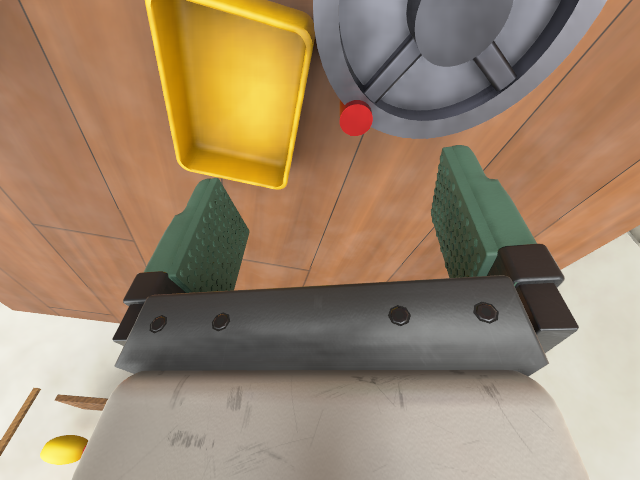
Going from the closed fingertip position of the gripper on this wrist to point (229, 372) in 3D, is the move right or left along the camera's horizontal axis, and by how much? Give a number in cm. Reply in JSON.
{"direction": "left", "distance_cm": 2.5}

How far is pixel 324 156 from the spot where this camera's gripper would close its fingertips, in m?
0.134

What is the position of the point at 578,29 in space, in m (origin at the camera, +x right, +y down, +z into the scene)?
(0.112, -0.091, 0.119)

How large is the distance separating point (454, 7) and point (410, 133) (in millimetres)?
60

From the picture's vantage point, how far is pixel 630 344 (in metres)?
0.972

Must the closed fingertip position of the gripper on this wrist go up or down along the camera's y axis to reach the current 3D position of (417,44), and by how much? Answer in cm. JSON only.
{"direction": "up", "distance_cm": 6.3}

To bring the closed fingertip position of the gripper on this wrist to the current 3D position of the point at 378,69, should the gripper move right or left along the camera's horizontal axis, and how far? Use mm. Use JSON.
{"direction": "right", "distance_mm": 27}

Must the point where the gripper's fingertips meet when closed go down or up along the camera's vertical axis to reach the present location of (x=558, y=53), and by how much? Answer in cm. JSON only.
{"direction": "up", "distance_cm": 6.5}

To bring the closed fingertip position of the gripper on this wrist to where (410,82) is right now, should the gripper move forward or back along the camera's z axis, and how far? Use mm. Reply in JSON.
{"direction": "forward", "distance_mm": 20}

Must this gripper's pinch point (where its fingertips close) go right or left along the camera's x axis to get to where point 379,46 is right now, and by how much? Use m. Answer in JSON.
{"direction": "right", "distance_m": 0.025}

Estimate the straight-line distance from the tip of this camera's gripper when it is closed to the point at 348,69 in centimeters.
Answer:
6.4

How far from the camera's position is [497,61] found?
0.432 feet

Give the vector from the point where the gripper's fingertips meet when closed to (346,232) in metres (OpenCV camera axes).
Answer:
(0.028, 0.012, 0.204)

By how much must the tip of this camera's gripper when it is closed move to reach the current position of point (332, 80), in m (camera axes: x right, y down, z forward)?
(0.002, -0.061, 0.010)

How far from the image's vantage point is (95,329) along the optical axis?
6.995 feet

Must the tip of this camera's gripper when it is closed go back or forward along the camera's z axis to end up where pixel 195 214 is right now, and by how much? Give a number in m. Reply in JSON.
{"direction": "back", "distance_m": 0.020}

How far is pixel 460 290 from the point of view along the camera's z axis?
0.062 m

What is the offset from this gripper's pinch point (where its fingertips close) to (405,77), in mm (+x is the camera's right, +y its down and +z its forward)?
(42, -67, 18)

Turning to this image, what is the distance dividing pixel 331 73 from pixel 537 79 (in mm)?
101

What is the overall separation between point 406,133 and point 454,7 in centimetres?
6.0
